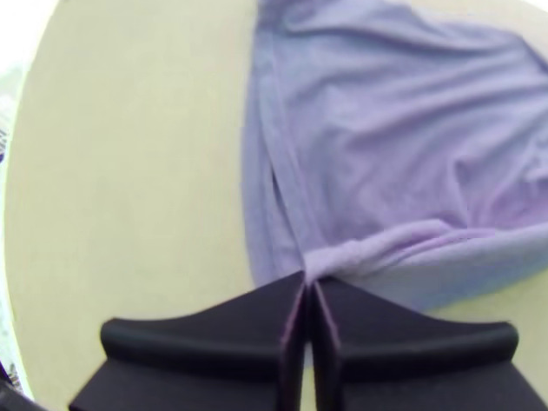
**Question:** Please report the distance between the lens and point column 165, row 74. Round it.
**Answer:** The depth is 10 inches.

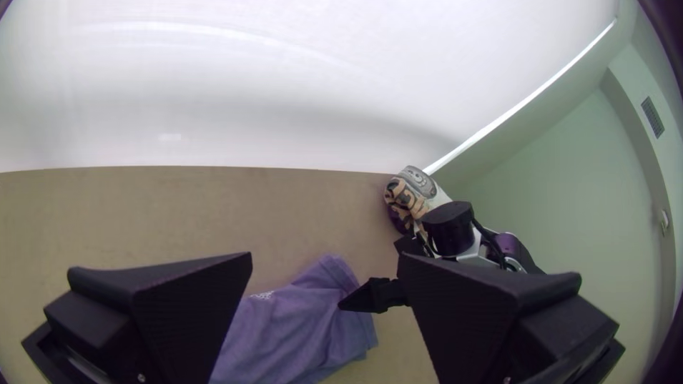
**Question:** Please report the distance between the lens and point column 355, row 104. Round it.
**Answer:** The depth is 20 inches.

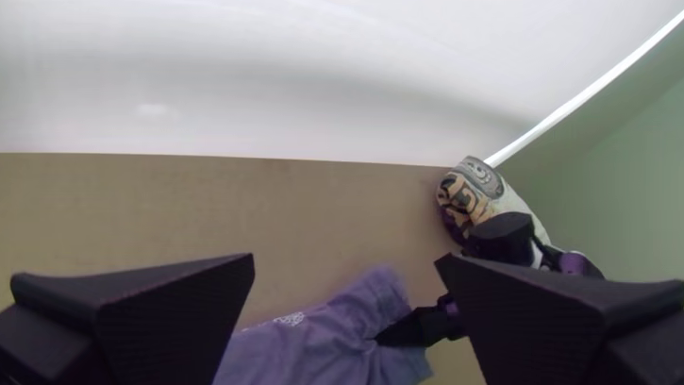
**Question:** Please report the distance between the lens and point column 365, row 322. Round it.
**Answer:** The depth is 15 inches.

